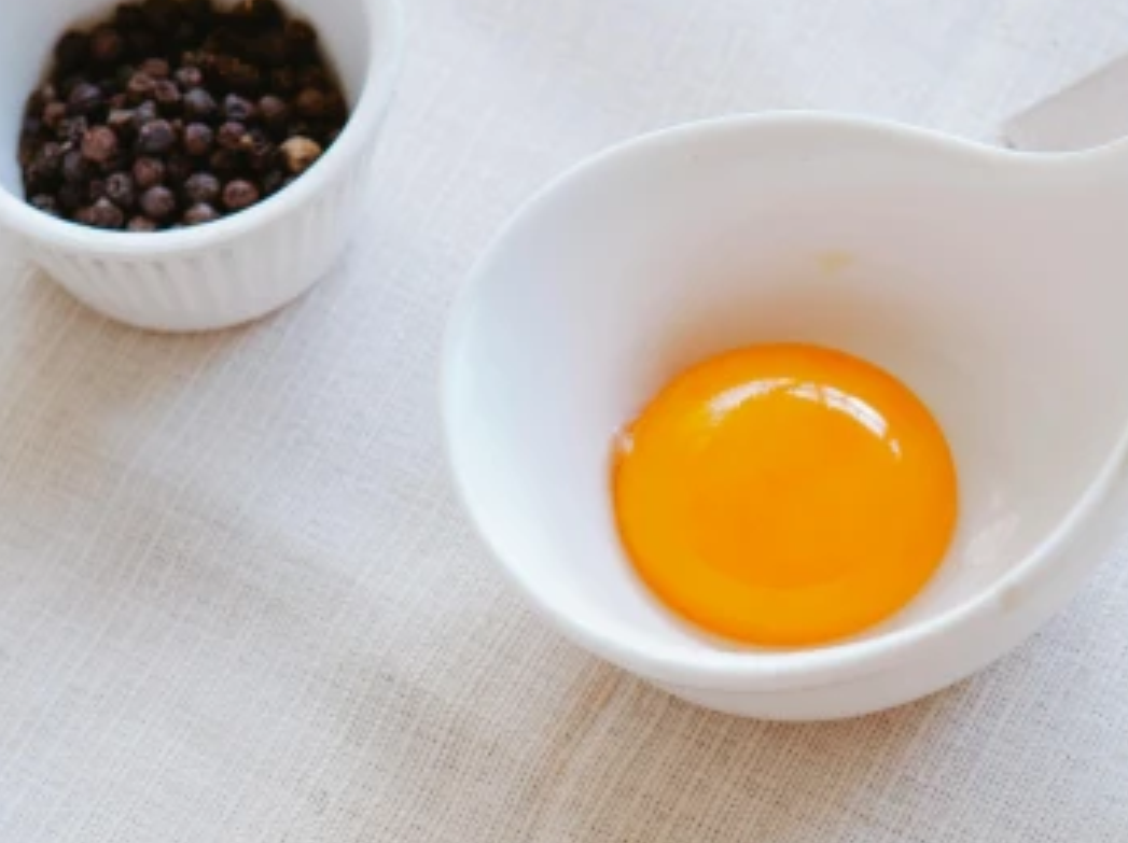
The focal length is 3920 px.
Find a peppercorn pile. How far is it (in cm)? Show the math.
Pixel: (179, 114)
Endpoints: (21, 159), (328, 69)
Span in pixels = √((328 − 21)² + (159 − 69)²) = 320 px
Actual span ≈ 3.9 cm
Depth = focal length × actual span ÷ span in pixels = 3920 × 3.9 ÷ 320 = 47.8 cm
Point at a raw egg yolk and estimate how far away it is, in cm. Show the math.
Pixel: (783, 495)
Endpoints: (615, 489), (955, 499)
Span in pixels = √((955 − 615)² + (499 − 489)²) = 340 px
Actual span ≈ 4.0 cm
Depth = focal length × actual span ÷ span in pixels = 3920 × 4.0 ÷ 340 = 46.1 cm
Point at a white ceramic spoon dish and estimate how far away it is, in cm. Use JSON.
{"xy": [916, 298], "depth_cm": 47.3}
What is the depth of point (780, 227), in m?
0.47
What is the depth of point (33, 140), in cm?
48.5
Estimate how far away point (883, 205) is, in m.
0.47
